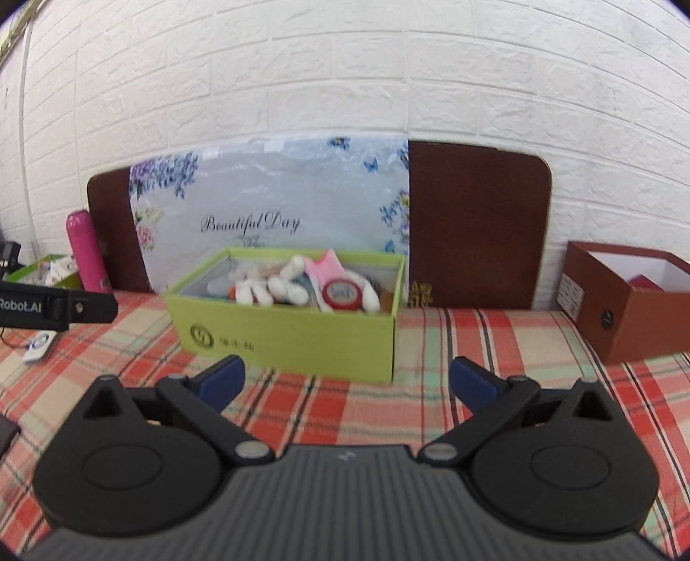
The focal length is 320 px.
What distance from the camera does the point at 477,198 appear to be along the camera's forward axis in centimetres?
40.5

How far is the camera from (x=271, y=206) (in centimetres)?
45.1

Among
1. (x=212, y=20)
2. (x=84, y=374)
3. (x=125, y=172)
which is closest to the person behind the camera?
(x=84, y=374)

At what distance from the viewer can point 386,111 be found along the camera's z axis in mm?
397

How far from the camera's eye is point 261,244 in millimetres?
478

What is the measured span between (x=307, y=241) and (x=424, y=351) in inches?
8.83

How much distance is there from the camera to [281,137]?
431mm

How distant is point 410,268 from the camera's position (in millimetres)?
460

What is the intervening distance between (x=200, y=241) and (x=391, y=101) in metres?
0.369

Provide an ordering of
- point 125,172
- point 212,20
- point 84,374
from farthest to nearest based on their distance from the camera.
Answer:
point 125,172 > point 212,20 > point 84,374

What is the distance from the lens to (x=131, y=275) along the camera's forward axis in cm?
55.1

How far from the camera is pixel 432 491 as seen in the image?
0.146 ft

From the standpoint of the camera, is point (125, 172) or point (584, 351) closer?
point (584, 351)

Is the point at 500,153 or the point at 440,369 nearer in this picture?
the point at 440,369

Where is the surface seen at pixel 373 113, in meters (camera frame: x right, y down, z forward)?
(0.038, -0.229, 0.402)

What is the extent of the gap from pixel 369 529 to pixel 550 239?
20.22 inches

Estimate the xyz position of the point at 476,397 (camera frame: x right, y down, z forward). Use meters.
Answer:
(0.047, 0.042, 0.103)

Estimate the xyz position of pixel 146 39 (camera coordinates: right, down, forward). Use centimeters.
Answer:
(-36.5, -43.9, 37.4)

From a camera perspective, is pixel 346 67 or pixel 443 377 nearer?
pixel 443 377

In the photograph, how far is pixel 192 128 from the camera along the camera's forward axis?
17.36 inches

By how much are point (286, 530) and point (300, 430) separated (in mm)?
266

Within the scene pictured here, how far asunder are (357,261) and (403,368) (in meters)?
0.162

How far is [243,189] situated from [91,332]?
361 millimetres
